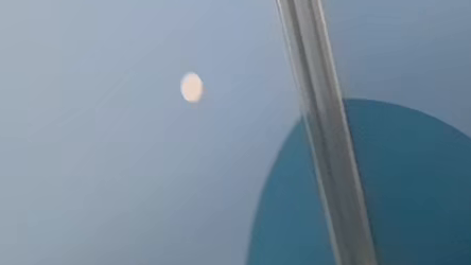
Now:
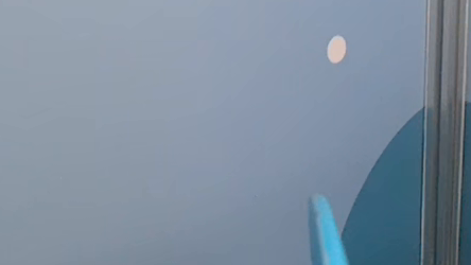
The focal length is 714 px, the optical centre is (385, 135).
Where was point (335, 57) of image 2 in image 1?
[192, 96]
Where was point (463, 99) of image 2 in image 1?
[338, 97]
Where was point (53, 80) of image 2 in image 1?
out of view
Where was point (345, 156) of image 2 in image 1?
[228, 188]
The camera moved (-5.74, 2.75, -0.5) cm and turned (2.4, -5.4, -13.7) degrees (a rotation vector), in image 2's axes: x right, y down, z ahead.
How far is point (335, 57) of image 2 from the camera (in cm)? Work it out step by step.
Match in image 1: (192, 96)
Lens distortion: small, but non-square pixels can throw off triangulation
Depth by eye ≈ 67.5 cm
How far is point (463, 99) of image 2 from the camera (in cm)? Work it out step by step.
Match in image 1: (338, 97)
Lens distortion: small
With the camera's turn undone = (338, 97) rotated by (-2.4, 5.4, 13.7) degrees = (412, 125)
Shift in x = 412 - 463 = -51 px
Pixels from centre = 412 - 385 = 27 px
Depth = (focal length × move right - pixels from centre × move ahead) / shift = (714 × (-5.74) - 27 × (-0.5)) / (-51) = (-4098.36 - (-13.5)) / (-51) = -4084.86 / (-51) = 80.1 cm
